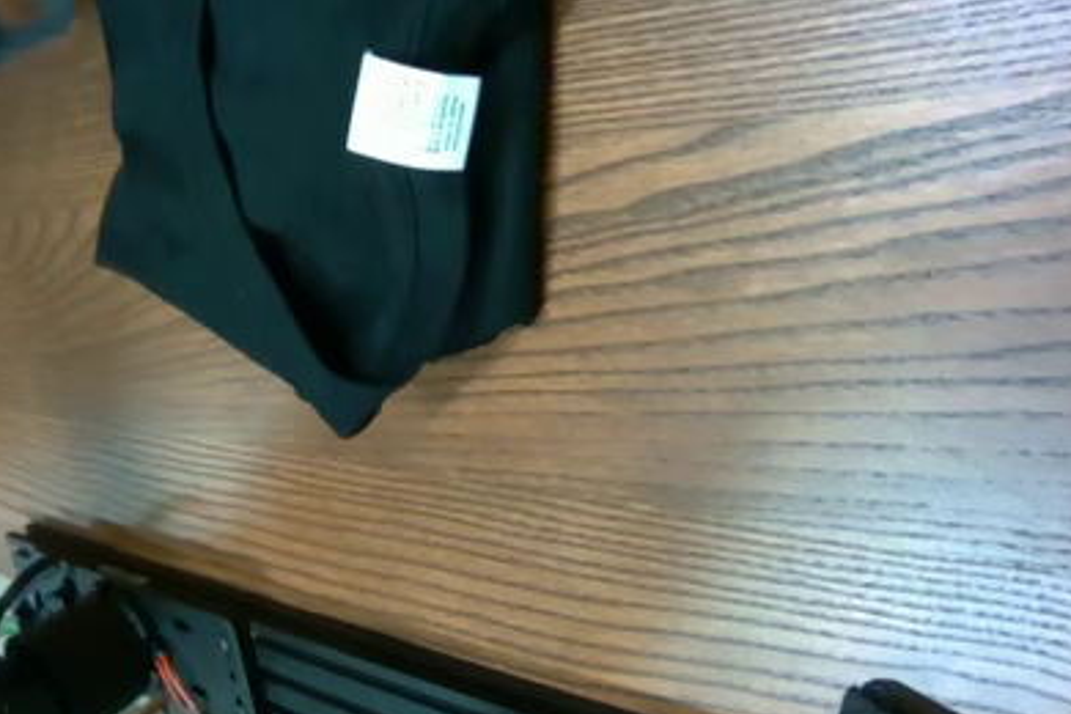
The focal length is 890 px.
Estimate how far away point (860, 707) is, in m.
0.09
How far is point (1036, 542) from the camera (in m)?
0.23
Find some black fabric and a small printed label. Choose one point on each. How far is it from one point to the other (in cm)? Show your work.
Black fabric: at (350, 262), depth ≈ 31.5 cm
Small printed label: at (410, 130), depth ≈ 24.1 cm
Gap across the image ≈ 3.3 cm
Depth gap = 31.5 - 24.1 = 7.4 cm
Total distance = √(gap across the image² + depth gap²) = √(3.3² + 7.4²) = 8.1 cm
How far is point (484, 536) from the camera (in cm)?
34.8
